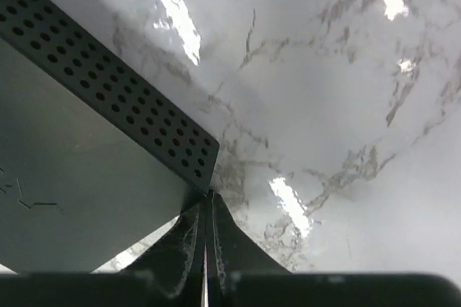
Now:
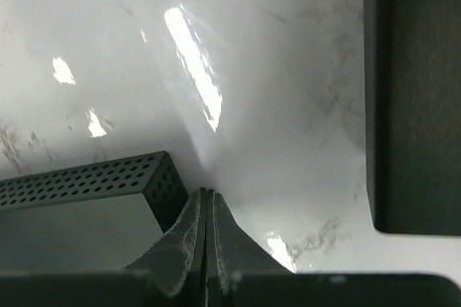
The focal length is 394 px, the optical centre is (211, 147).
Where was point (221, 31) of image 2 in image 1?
out of view
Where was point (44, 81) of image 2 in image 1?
out of view
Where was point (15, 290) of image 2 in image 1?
on the gripper
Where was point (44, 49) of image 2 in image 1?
out of view
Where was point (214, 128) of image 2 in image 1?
out of view
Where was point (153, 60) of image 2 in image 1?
out of view
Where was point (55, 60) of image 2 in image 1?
out of view
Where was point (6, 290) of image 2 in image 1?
on the gripper
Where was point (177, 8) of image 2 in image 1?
out of view
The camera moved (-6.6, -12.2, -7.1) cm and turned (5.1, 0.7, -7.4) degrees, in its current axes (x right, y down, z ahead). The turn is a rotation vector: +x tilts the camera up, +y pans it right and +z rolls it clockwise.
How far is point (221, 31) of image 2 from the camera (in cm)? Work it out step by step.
Match in image 1: out of view, so can't triangulate
Depth ≈ 11.7 cm
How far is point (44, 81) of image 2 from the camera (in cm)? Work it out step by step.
Match in image 1: out of view, so can't triangulate
Depth ≈ 14.1 cm
